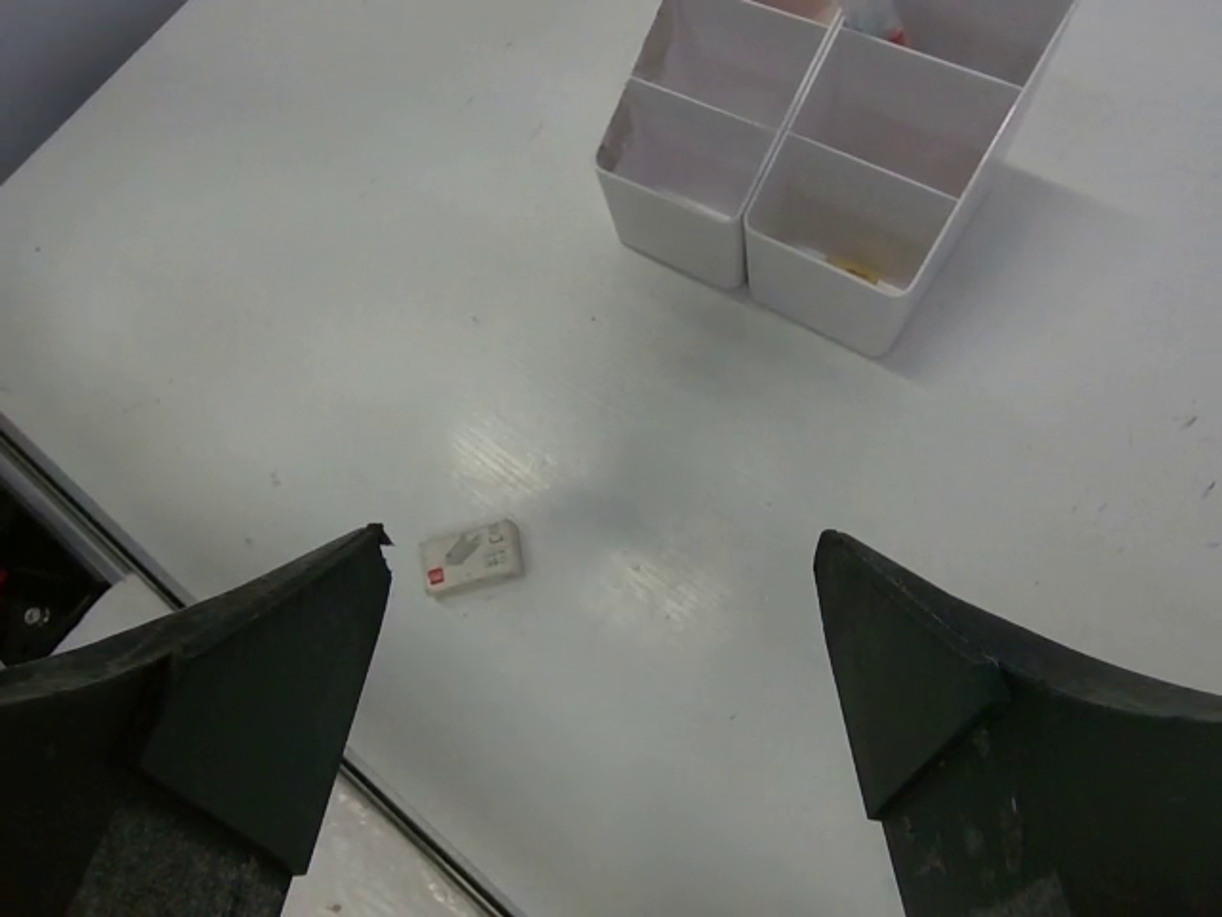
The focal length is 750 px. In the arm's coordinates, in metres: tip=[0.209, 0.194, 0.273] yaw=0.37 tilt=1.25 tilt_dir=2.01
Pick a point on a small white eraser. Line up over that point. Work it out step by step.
Small white eraser: pixel (472, 558)
Where the gripper would land: (709, 671)
Error right in the image ~ -0.126 m
Error up in the image ~ 0.059 m
Image right, in the arm's axes = (cos(yaw), sin(yaw)) = (cos(0.37), sin(0.37)) = (0.932, 0.362)
Image up, in the arm's axes = (-sin(yaw), cos(yaw)) = (-0.362, 0.932)
Move = error right * image right + error up * image up = -0.126 * (0.932, 0.362) + 0.059 * (-0.362, 0.932) = (-0.139, 0.009) m
Goal = tip + move = (0.209, 0.194) + (-0.139, 0.009) = (0.070, 0.203) m
Distance to move = sqrt((-0.139)**2 + 0.009**2) = 0.139 m
Lined up to begin with (within 0.02 m)? 0.139 >= 0.02, so no
